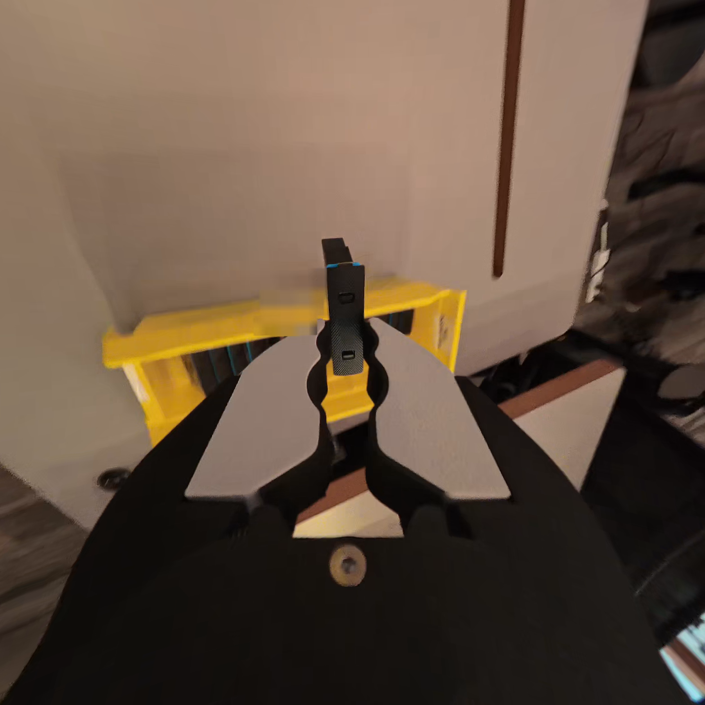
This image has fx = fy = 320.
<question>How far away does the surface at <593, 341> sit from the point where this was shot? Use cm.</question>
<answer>Looks like 94.0 cm.</answer>
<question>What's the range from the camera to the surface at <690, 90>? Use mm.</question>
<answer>1222 mm.</answer>
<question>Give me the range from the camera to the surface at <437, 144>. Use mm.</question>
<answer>The surface at <437, 144> sits about 310 mm away.</answer>
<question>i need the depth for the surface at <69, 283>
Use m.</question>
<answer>It's about 0.254 m away.</answer>
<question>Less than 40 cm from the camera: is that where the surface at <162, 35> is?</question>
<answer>Yep</answer>
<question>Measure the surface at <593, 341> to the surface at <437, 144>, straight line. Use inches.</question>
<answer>~35.6 in</answer>
